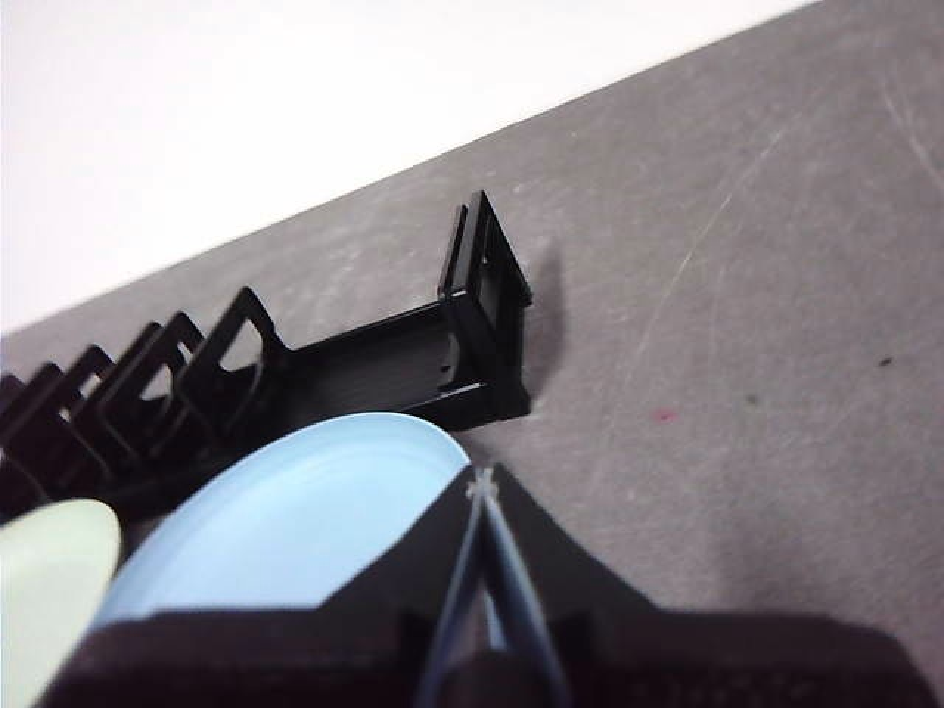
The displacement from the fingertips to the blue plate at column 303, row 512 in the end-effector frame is 8.9 cm left, 12.2 cm down and 16.5 cm forward.
